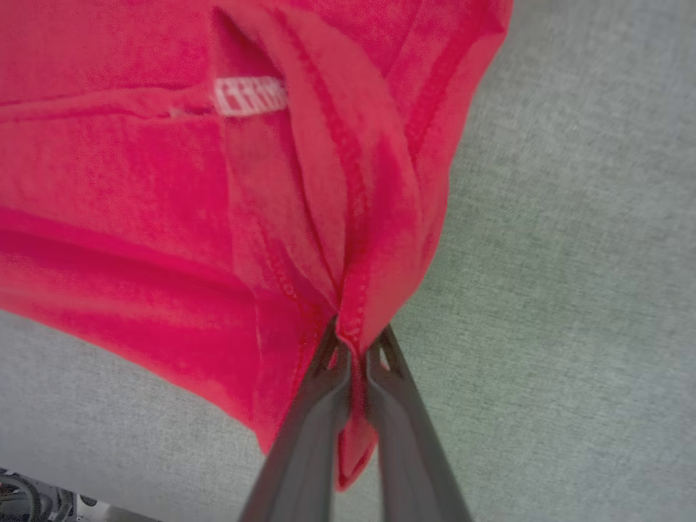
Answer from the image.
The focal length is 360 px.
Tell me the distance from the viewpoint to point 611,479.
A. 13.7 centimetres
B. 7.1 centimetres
A.
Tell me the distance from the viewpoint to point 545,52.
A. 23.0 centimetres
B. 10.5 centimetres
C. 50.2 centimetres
B.
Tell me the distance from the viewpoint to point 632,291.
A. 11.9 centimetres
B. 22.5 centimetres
A.
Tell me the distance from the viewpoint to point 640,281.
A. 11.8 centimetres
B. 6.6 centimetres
A.
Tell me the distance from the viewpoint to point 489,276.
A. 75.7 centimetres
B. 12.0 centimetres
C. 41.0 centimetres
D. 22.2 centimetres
B.
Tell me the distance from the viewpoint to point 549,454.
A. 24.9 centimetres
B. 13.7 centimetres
B.
